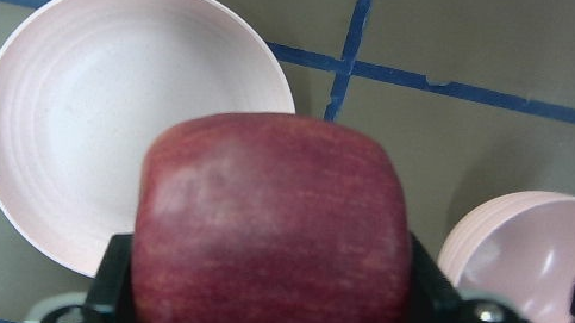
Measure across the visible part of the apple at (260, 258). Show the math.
Actual span ≈ 6.3 cm
Edge pixels: (134, 248), (409, 271)
Span in pixels = sqrt((409 - 134)^2 + (271 - 248)^2) = 276 px
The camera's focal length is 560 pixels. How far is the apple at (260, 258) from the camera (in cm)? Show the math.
Depth = focal length * actual span / span in pixels = 560 * 6.3 / 276 = 12.8 cm
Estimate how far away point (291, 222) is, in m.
0.12
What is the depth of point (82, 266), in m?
0.37
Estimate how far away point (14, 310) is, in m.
0.41
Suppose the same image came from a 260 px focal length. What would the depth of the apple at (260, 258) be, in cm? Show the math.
Depth = focal length * actual span / span in pixels = 260 * 6.3 / 276 = 5.9 cm
